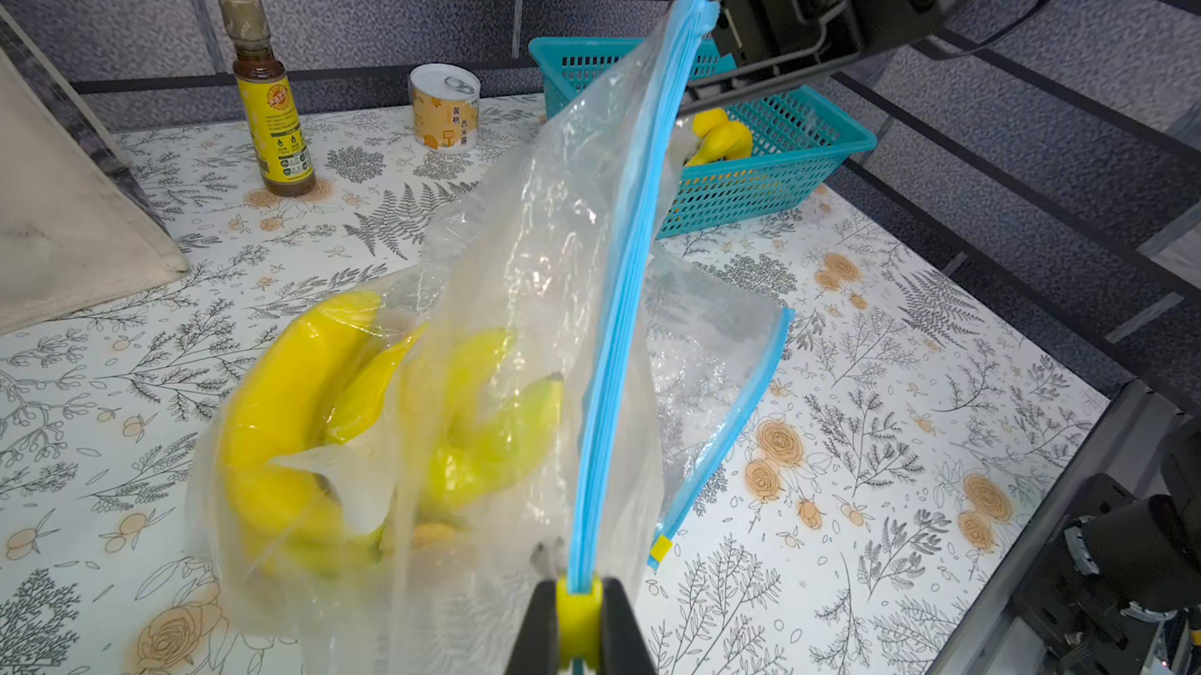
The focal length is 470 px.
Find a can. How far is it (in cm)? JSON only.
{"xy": [445, 107], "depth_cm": 49.9}
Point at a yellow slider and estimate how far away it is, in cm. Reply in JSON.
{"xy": [579, 619], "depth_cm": 8.1}
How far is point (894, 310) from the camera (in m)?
0.520
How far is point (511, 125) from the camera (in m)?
0.607
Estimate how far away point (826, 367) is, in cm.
44.3
